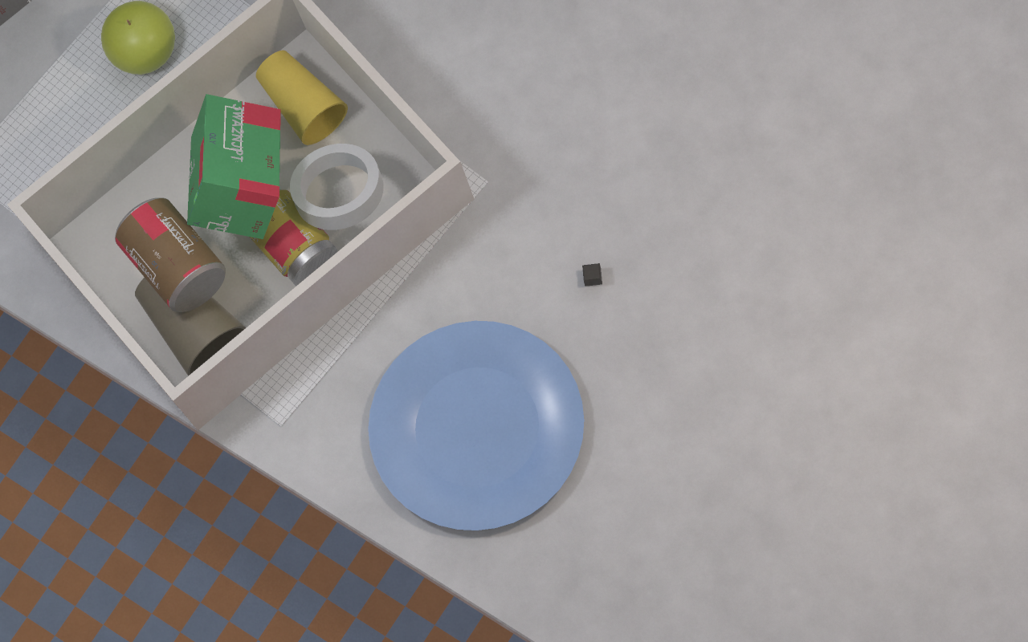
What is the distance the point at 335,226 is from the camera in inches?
122.03

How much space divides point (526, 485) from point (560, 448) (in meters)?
0.05

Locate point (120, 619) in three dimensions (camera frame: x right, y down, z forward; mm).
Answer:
(-527, 401, 3811)

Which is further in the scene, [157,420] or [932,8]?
[157,420]

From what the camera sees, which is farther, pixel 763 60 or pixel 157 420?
pixel 157 420

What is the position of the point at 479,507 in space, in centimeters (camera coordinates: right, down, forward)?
(-3.7, 20.1, 305.4)

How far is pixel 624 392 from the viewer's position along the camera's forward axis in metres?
3.09

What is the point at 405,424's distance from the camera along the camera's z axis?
10.155 ft

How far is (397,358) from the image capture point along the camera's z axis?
122.52 inches

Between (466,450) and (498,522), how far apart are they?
91 mm

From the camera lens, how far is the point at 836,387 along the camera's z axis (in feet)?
10.04

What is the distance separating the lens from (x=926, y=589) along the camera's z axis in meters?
2.98

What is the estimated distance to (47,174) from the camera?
311.0 centimetres

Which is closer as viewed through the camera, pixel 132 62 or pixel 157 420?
pixel 132 62

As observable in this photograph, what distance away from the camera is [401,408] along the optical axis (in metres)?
3.10

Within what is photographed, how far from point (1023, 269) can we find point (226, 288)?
87.7 cm

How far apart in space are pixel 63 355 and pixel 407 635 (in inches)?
24.89

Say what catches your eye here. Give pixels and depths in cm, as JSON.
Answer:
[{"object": "cube", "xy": [592, 274], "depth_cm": 311.0}, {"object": "box", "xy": [234, 167], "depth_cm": 304.6}]
